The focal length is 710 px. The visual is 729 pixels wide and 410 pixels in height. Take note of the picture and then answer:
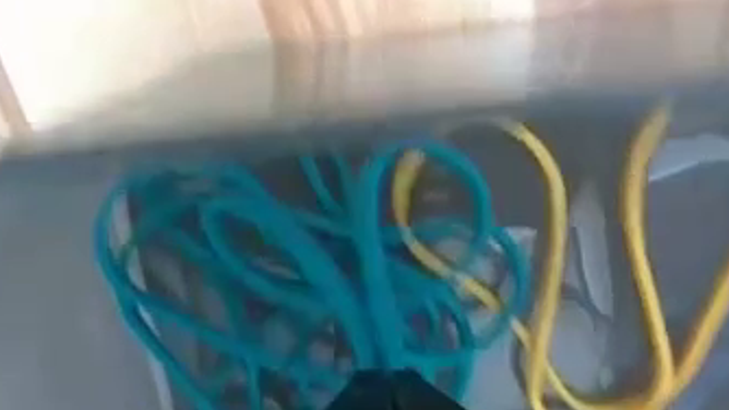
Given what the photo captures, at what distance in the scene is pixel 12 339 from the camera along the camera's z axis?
0.13 meters

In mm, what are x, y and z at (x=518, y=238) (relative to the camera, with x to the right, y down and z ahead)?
(29, 7, 135)

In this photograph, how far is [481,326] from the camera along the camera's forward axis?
140mm

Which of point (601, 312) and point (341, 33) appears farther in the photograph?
point (601, 312)

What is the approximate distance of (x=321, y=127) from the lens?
12.4 cm

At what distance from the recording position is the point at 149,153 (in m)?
0.12

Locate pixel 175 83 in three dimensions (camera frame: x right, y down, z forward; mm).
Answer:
(-32, -20, 122)

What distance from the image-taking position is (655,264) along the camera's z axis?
0.14 metres

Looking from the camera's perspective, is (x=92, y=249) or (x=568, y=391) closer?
(x=92, y=249)

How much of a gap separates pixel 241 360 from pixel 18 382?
0.148 feet

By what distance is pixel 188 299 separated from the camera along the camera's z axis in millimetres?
131

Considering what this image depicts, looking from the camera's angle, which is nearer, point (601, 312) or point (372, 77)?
point (372, 77)

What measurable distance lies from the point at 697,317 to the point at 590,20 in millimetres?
64

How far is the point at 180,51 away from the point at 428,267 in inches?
2.31

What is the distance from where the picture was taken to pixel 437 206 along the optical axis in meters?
0.13

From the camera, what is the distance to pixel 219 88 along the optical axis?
12.1cm

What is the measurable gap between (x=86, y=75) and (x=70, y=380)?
0.06 meters

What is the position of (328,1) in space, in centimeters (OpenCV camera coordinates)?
(-0.6, -3.3, 12.1)

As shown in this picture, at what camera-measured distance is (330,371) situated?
138 mm

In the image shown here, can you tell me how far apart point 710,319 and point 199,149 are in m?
0.11

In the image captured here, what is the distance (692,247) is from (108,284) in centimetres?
11.2
